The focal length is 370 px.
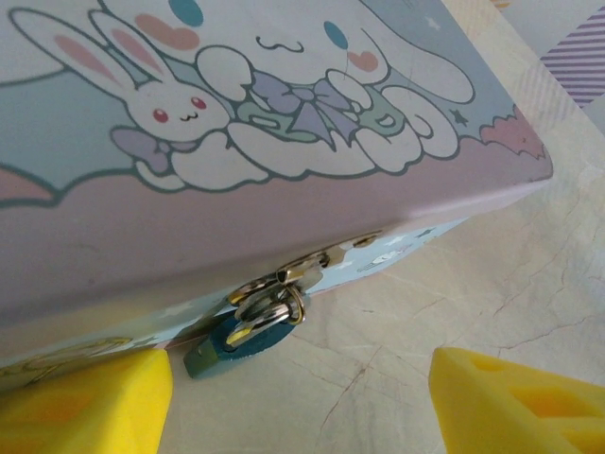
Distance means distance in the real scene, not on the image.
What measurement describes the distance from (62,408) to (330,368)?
8.1cm

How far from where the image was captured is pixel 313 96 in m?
0.075

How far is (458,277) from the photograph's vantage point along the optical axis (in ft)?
0.598

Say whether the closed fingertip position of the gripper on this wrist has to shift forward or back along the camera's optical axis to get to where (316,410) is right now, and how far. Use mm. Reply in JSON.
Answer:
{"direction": "forward", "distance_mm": 25}

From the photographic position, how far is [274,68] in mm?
73

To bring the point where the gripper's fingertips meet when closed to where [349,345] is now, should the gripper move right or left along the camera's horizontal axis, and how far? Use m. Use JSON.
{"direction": "right", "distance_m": 0.018}

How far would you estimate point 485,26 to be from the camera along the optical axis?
41.4cm

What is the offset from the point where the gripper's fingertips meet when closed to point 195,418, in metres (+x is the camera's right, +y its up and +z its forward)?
(-0.029, -0.017, 0.008)

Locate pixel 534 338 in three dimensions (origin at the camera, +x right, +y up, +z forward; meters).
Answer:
(0.122, -0.056, 0.188)

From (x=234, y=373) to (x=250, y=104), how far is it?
80 mm

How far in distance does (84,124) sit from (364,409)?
4.65 inches

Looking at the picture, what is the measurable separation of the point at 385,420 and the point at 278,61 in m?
0.118

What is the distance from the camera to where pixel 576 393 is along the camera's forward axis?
0.220ft

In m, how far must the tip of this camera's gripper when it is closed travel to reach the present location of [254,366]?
0.027

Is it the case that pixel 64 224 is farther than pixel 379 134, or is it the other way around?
pixel 379 134

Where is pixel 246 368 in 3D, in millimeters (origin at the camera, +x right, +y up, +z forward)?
(-16, -43, 113)

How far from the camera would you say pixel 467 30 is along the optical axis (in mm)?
373

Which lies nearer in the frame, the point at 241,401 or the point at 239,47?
the point at 239,47

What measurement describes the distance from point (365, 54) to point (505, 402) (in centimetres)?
7.9

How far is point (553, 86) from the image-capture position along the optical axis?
1.404 ft

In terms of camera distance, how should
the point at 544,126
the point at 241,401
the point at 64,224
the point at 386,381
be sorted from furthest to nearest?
the point at 544,126
the point at 386,381
the point at 241,401
the point at 64,224

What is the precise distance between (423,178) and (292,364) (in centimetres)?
7.5

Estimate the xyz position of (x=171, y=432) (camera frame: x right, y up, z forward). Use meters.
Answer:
(-0.033, -0.053, 0.096)

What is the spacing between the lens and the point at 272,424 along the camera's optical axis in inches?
4.30

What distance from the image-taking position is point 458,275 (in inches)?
7.19

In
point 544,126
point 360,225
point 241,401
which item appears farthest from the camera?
point 544,126

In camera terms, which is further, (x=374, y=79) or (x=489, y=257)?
(x=489, y=257)
